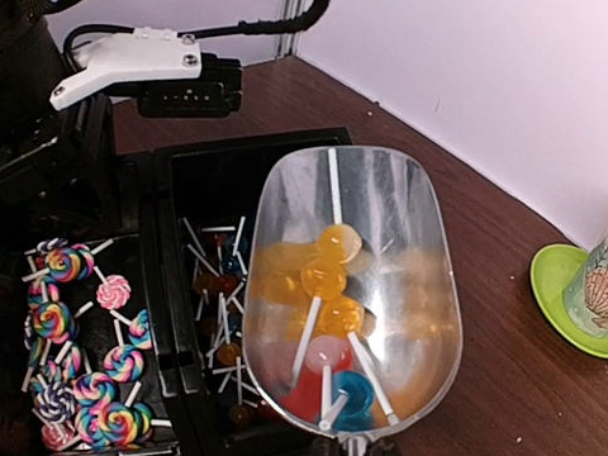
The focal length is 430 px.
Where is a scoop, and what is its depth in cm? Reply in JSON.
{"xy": [402, 354], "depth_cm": 12.7}
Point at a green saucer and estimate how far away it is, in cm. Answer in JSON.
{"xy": [557, 262], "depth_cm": 44.7}
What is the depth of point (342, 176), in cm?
15.9
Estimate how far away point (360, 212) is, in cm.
15.8
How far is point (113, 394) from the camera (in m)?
0.207
